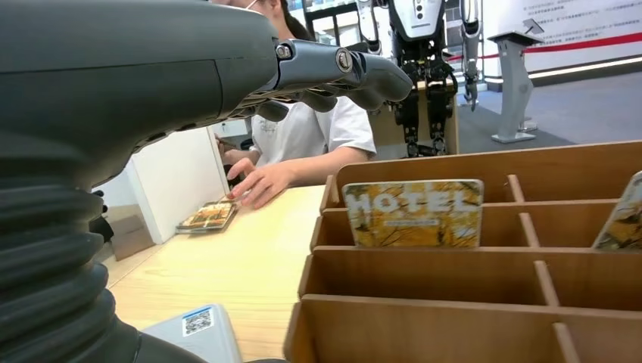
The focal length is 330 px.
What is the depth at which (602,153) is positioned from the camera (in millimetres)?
155

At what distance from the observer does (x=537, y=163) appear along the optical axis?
0.164 metres

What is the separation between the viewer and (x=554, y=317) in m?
0.114

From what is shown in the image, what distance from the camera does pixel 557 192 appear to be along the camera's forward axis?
0.165 meters

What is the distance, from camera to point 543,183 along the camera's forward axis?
165mm

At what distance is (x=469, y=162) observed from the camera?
6.80 inches
